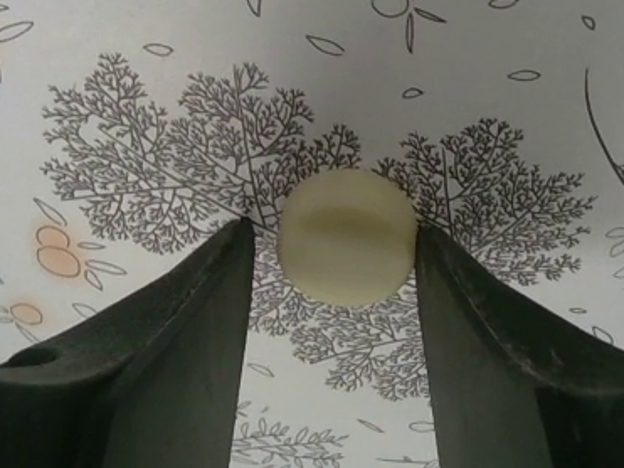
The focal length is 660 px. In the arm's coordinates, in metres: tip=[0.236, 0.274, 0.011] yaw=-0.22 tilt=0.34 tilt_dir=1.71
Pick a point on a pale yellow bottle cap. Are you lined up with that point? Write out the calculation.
Pale yellow bottle cap: pixel (345, 244)
Spot straight below the gripper: (331, 235)
Offset right in the picture ≈ 0.004 m
Offset up in the picture ≈ 0.005 m
Picture right, in the arm's axes = (cos(yaw), sin(yaw)) = (cos(-0.22), sin(-0.22)) = (0.976, -0.218)
Picture up, in the arm's axes = (-sin(yaw), cos(yaw)) = (0.218, 0.976)
Move = offset right * picture right + offset up * picture up = 0.004 * (0.976, -0.218) + 0.005 * (0.218, 0.976) = (0.005, 0.004) m
Target = tip + move = (0.236, 0.274) + (0.005, 0.004) = (0.241, 0.278) m
Length of the move = sqrt(0.005^2 + 0.004^2) = 0.006 m
Lined up (within 0.02 m)? 0.006 < 0.02, so yes
